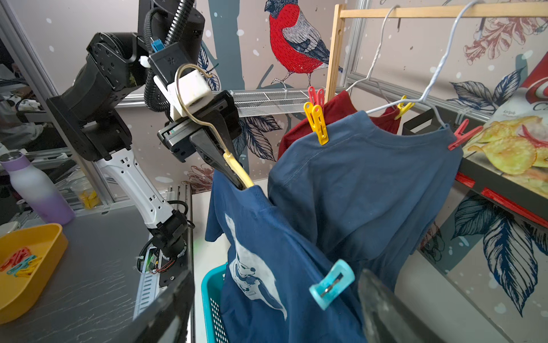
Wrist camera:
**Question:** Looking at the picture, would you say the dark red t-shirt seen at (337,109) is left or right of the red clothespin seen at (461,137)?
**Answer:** left

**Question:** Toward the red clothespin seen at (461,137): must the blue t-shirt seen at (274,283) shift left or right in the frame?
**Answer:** right

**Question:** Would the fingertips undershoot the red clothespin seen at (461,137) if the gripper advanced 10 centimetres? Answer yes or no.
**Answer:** yes

